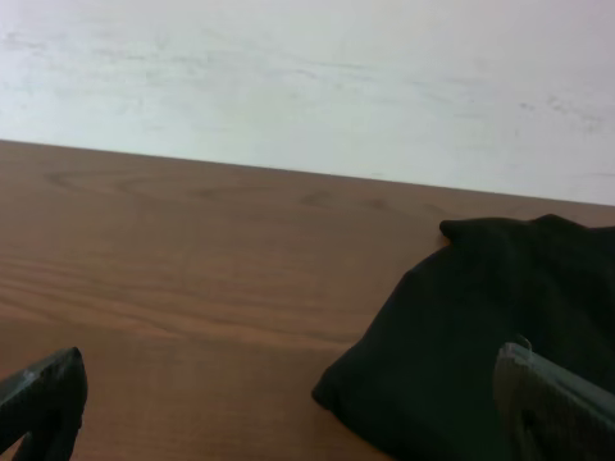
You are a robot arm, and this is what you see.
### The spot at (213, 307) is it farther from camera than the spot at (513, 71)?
no

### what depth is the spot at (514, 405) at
about 9.0cm

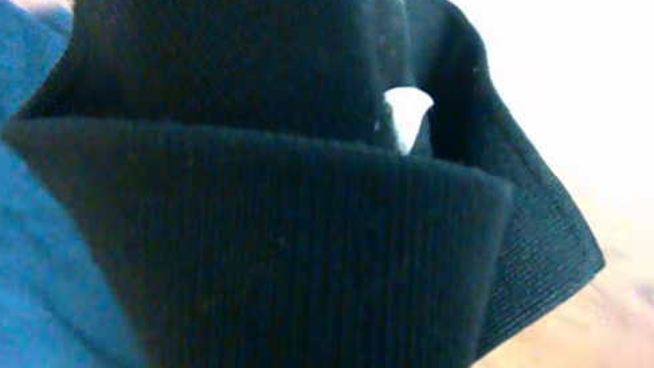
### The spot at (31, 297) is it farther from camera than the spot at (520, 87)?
no

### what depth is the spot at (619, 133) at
about 44.2cm

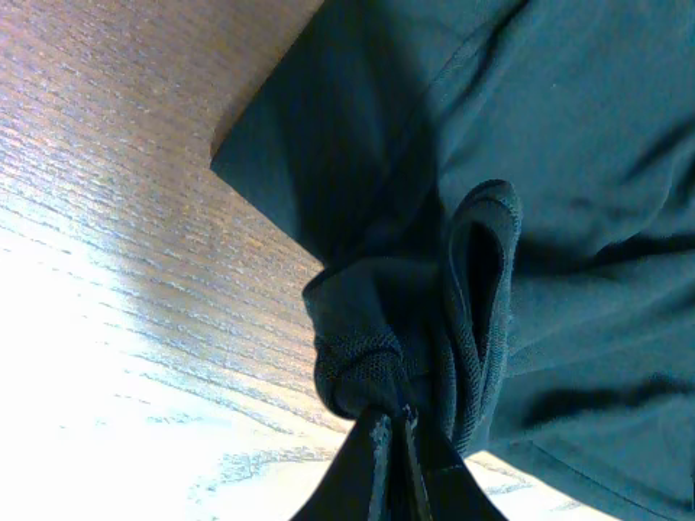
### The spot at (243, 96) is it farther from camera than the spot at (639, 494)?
no

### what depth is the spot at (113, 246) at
about 19.0cm

